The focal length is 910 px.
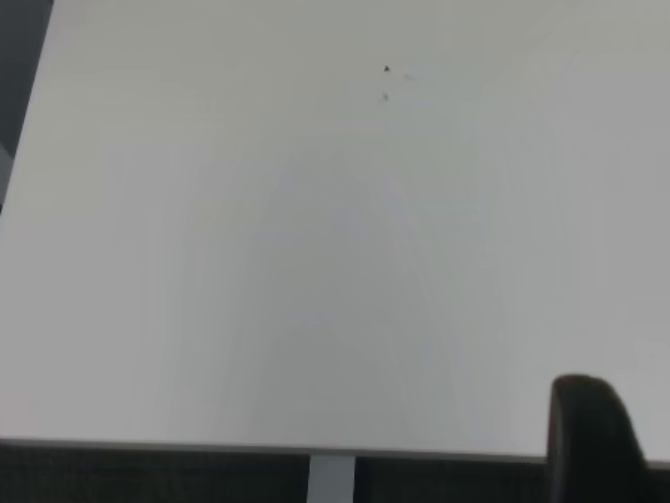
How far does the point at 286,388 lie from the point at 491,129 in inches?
7.57

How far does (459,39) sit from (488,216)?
124mm

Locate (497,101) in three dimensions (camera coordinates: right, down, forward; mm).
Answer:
(97, -90, 541)

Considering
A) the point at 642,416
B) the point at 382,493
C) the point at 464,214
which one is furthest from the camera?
the point at 382,493

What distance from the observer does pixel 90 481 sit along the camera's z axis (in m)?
1.460

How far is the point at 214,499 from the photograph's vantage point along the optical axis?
142.7 cm

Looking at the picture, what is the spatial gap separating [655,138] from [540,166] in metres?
0.070

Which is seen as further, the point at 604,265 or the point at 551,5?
the point at 551,5

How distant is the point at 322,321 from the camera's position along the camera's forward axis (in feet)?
1.609

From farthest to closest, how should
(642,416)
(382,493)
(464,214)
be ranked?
1. (382,493)
2. (464,214)
3. (642,416)

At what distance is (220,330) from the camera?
1.618ft

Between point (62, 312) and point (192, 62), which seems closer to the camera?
point (62, 312)

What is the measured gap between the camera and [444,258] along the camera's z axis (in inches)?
19.67

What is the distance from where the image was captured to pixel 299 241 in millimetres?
511

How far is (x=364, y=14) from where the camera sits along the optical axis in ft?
1.892

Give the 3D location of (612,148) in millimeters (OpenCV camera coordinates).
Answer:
(160, -59, 520)

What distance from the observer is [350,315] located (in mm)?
490

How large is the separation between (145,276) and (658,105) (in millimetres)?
311

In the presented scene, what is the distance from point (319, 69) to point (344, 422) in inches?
8.67

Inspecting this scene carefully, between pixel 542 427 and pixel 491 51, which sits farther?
pixel 491 51

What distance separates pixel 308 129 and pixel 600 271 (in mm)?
188

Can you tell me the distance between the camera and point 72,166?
1.786 feet

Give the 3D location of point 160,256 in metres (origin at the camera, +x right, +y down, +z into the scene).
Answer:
(-0.096, 0.003, 0.515)
